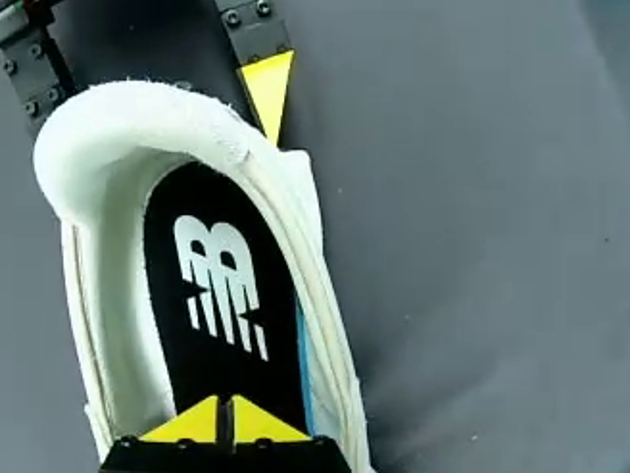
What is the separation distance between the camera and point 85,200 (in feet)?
0.294

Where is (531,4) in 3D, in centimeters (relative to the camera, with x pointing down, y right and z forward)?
(-13.6, 13.8, 18.9)

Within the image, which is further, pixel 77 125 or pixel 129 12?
pixel 129 12

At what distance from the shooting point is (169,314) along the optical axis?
125 millimetres

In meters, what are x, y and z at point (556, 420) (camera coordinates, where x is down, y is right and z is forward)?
(0.111, 0.161, 0.206)

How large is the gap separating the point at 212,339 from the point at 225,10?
0.382ft

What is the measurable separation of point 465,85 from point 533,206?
7.1cm

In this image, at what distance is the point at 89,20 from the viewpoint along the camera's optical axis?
0.562ft

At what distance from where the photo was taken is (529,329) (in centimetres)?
19.9

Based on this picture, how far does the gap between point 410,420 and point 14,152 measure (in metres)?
0.261

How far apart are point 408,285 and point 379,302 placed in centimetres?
1.6

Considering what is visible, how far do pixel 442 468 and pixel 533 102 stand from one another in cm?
20.8

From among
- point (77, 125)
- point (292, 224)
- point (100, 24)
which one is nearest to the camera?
point (77, 125)

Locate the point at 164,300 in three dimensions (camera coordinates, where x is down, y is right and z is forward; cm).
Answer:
(2.1, -4.9, 12.5)

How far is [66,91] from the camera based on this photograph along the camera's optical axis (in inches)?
5.15

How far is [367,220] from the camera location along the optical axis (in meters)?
0.188

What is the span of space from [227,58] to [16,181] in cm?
13.2

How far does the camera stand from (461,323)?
0.640 feet

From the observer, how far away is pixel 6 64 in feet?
0.376

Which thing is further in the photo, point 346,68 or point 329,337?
point 346,68

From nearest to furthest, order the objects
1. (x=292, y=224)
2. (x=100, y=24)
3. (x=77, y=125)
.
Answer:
(x=77, y=125)
(x=292, y=224)
(x=100, y=24)

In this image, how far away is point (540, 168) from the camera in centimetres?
19.3

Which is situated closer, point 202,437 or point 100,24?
point 202,437
